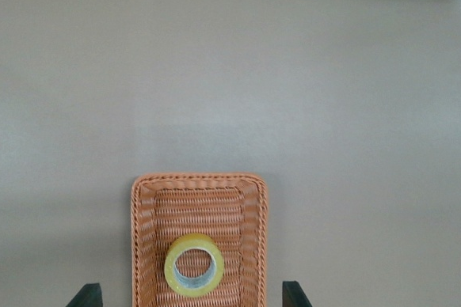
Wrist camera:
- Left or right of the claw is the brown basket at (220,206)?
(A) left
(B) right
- (B) right
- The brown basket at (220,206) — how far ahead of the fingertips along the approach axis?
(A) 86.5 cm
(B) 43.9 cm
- (B) 43.9 cm
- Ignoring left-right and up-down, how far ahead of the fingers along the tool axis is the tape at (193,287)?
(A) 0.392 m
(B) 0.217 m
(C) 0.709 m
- (A) 0.392 m
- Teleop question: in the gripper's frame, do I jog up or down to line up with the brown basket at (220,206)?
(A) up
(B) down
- (B) down
